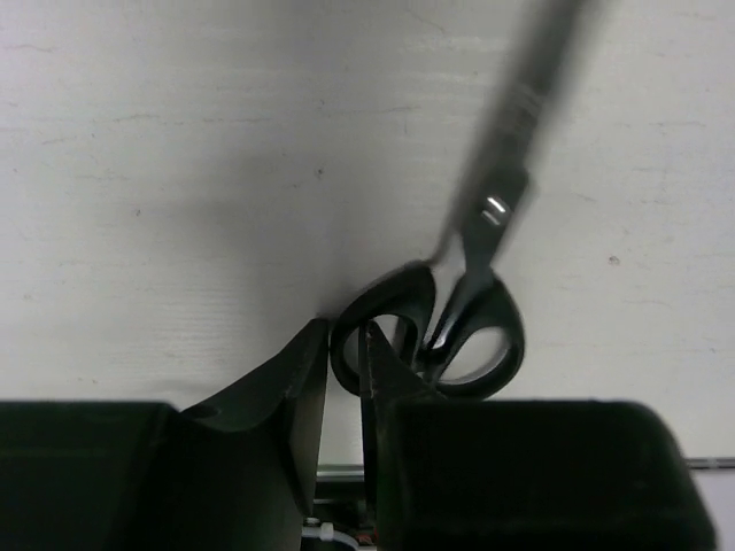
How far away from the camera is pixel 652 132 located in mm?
103

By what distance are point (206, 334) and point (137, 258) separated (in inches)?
1.42

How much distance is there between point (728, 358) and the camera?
16.3 centimetres

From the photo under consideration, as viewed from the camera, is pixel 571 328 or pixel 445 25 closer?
pixel 445 25

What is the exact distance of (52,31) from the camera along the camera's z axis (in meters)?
0.088

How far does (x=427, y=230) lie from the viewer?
0.122 meters

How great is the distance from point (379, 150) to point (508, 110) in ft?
0.098

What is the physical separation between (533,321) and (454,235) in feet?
0.158

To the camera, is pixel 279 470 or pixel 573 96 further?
pixel 573 96

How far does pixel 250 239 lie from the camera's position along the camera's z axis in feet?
0.407

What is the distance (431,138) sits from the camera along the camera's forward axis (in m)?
0.104

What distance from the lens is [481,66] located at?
93mm

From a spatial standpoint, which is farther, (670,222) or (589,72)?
(670,222)

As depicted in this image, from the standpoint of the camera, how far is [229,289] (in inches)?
5.41

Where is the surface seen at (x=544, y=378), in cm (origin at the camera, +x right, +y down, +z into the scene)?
(7.1, 3.7, 17.1)

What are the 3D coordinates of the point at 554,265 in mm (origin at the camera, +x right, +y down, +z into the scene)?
(57, -4, 131)

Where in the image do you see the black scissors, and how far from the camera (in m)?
[462,308], 0.140 m

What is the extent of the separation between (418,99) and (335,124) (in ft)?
0.062
